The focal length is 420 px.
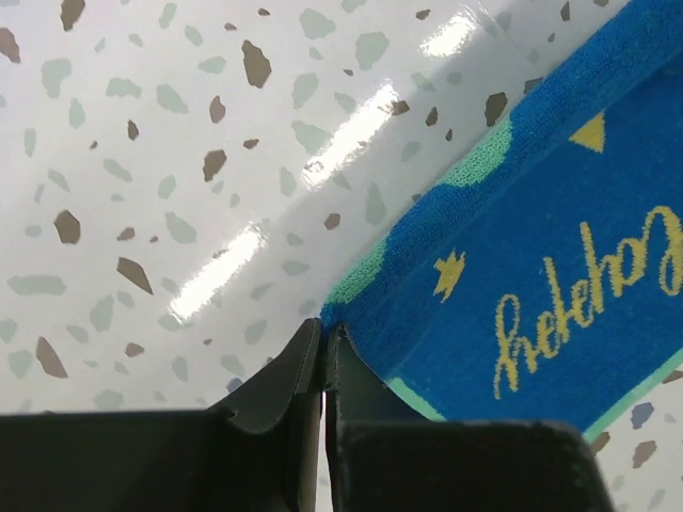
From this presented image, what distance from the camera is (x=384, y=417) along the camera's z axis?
0.034 metres

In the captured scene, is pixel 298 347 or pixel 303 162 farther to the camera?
pixel 303 162

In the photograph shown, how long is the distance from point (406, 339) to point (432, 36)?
0.167 metres

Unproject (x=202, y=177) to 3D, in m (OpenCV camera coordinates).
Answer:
(-0.082, -0.046, 0.232)

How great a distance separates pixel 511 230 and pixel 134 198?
0.696ft

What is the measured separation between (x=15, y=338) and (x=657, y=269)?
0.378 meters

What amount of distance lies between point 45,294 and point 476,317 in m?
0.250

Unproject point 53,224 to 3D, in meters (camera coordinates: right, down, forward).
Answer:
(-0.167, -0.020, 0.233)

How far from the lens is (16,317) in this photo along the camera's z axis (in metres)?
0.240

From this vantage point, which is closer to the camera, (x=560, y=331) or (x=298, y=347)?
(x=298, y=347)

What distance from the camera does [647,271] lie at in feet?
0.785

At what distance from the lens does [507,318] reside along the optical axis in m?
0.240

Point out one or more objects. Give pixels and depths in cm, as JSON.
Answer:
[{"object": "towel", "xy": [555, 267], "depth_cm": 23.7}]

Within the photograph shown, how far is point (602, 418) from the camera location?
258mm

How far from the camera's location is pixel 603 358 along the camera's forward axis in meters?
0.247

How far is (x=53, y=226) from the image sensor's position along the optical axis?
0.766ft

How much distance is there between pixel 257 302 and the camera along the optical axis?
242 mm
